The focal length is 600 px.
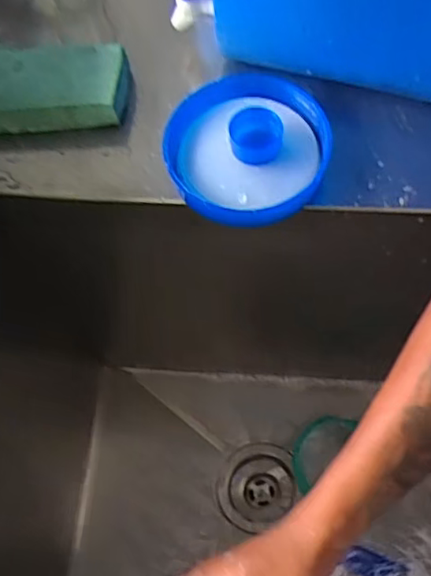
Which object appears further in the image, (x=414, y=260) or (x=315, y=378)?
(x=315, y=378)

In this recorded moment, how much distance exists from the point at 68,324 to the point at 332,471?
0.45m

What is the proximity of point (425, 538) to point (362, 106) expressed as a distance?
1.344 feet

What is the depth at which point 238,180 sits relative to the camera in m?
0.46

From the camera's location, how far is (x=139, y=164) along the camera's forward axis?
49.4 cm

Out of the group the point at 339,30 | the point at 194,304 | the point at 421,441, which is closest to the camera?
the point at 421,441

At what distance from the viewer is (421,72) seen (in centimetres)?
45.8

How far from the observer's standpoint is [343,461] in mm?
344

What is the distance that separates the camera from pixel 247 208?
17.74 inches

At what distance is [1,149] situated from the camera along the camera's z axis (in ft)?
1.70

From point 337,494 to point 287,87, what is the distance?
12.31 inches

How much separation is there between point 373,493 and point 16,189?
0.35 m

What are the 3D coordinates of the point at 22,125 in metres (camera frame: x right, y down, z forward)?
(-0.151, -0.126, 0.504)

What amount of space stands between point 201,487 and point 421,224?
17.45 inches

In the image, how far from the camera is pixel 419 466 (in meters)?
0.34

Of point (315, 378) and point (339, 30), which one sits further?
point (315, 378)

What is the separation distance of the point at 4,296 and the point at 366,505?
1.459ft

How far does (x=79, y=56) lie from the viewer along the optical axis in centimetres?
51.0

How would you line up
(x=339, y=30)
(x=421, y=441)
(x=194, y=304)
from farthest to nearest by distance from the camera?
(x=194, y=304) → (x=339, y=30) → (x=421, y=441)

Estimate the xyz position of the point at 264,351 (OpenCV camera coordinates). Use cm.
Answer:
(6.4, 8.4, 77.7)

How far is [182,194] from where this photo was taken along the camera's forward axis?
0.47 metres

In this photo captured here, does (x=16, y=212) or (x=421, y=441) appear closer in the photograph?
(x=421, y=441)

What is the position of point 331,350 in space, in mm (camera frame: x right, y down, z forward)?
(149, 81, 763)
